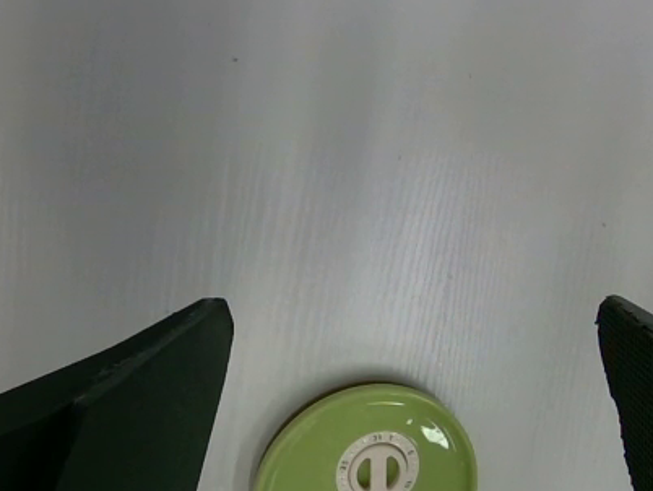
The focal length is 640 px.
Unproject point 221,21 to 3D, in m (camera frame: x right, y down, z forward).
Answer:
(-0.044, -0.095, 0.275)

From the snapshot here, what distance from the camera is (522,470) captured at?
34.8cm

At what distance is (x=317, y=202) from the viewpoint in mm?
297

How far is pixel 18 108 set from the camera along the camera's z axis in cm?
26.6

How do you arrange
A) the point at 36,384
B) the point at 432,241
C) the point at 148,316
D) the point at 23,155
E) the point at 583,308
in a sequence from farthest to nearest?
the point at 583,308 → the point at 432,241 → the point at 148,316 → the point at 23,155 → the point at 36,384

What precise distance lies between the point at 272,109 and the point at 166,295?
0.094 metres

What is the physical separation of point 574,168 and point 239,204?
0.568 ft

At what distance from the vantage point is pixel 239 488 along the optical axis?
1.028 feet

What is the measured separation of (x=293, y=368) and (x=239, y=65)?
0.463 ft

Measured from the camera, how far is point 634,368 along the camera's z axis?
12.0cm

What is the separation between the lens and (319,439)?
0.308 m

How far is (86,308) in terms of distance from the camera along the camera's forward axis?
0.285 meters

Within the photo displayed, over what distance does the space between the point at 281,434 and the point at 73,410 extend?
0.744ft

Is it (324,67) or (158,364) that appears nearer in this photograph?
(158,364)

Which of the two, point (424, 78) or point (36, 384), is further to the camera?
point (424, 78)

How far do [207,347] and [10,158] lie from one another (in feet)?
0.572

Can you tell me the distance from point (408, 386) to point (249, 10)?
0.637 ft

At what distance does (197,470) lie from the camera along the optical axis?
134mm

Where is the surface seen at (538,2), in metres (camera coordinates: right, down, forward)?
(0.105, -0.121, 0.302)

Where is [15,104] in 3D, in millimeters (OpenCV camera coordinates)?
(-123, -56, 266)

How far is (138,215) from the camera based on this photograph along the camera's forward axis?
0.927 feet

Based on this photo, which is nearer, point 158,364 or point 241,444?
point 158,364

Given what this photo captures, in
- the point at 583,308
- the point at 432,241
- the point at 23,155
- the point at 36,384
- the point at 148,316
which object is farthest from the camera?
the point at 583,308
